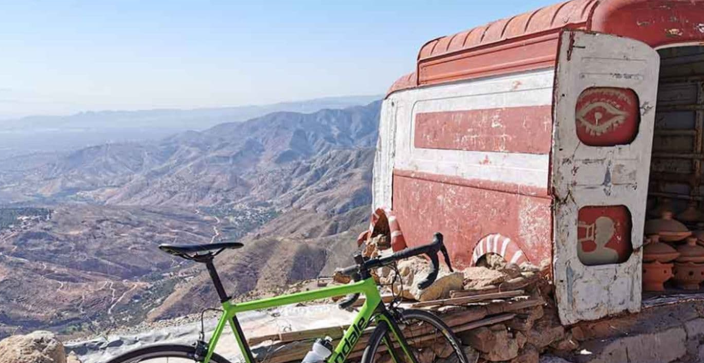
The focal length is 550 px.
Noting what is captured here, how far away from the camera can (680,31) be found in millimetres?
4082

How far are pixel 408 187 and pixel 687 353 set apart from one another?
3126mm

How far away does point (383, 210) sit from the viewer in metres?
7.42

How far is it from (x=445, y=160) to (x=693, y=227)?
258 centimetres

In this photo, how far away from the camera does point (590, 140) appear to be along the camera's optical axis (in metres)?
3.94

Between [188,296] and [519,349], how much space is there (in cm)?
4415

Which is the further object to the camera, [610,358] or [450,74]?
[450,74]

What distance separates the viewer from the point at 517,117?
4.28 meters

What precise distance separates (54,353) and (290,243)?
1809 inches

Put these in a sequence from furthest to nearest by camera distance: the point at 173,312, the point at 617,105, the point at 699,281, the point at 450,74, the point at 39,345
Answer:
the point at 173,312 → the point at 450,74 → the point at 699,281 → the point at 617,105 → the point at 39,345

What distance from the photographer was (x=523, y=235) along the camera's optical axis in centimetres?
420

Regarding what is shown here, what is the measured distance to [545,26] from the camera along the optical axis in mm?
4343

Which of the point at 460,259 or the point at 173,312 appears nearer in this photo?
the point at 460,259

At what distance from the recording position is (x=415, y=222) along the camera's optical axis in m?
6.20

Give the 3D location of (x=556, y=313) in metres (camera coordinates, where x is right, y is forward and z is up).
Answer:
(1.48, 3.99, -0.96)

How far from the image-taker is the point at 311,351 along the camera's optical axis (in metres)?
2.79

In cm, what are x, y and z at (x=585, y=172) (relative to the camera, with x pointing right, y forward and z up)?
(165, 389, 7)

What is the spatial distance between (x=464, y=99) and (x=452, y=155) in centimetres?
54

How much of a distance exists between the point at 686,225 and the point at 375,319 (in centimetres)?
424

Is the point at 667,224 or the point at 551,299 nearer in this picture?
the point at 551,299

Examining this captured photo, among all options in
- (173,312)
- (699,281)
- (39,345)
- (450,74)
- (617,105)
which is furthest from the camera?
(173,312)

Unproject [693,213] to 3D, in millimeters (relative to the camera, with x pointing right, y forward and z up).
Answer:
(3568, 5740, -339)

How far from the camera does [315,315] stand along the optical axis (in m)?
3.63
